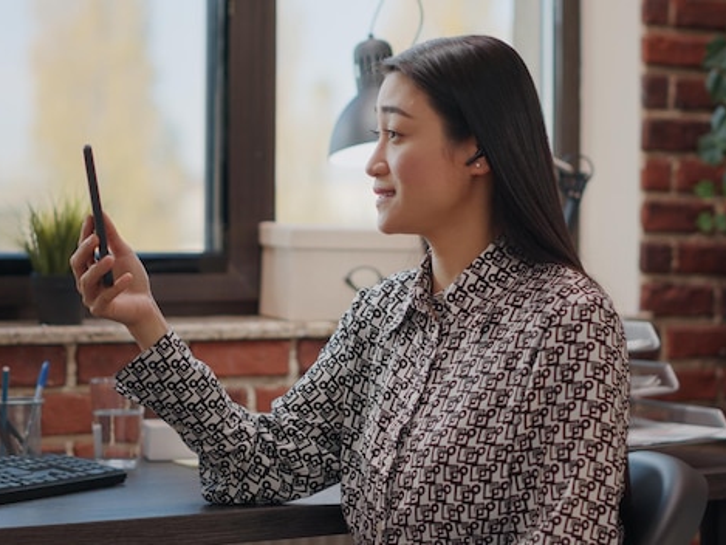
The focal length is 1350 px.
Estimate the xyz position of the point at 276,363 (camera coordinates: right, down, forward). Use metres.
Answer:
(-0.15, 0.15, 2.28)

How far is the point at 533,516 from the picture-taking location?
1.43m

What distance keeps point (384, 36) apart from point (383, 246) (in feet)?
1.35

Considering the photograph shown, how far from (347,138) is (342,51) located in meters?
0.47

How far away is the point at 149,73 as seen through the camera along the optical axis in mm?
2380

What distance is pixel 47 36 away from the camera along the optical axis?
2290 millimetres

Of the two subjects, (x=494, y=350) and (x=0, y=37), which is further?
(x=0, y=37)

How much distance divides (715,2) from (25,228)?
4.62 feet

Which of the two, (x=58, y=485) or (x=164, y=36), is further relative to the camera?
(x=164, y=36)

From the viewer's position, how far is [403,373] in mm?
1615

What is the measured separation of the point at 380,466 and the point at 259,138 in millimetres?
1031

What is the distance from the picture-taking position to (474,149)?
1582 millimetres

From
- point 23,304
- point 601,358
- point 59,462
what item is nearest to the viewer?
point 601,358

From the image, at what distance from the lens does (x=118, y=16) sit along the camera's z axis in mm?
2343

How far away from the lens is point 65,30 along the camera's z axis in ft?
7.55

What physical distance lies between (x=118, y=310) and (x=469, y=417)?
0.43 meters

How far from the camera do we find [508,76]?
1.56 meters

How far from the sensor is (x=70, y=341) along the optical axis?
2123mm

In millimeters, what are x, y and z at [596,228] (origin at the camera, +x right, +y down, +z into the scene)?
(458, -87, 2653)

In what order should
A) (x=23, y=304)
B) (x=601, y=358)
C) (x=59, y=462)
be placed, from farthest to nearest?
1. (x=23, y=304)
2. (x=59, y=462)
3. (x=601, y=358)

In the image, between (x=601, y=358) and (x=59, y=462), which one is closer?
(x=601, y=358)

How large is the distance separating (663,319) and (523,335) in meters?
1.18

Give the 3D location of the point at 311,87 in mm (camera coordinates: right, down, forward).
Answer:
(-95, -344, 2504)
